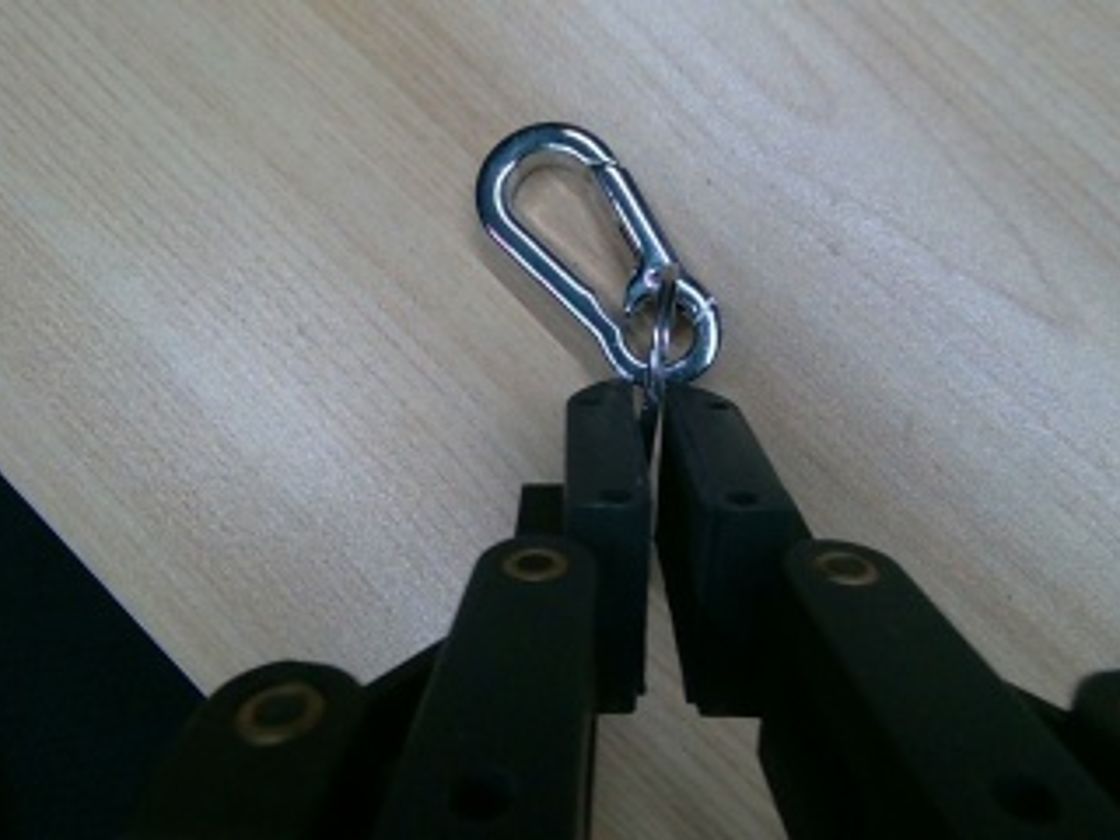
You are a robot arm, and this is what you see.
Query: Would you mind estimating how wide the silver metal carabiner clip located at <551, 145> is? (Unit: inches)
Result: roughly 0.8 in
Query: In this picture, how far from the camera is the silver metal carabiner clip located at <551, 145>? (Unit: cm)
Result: Depth: 12.2 cm.
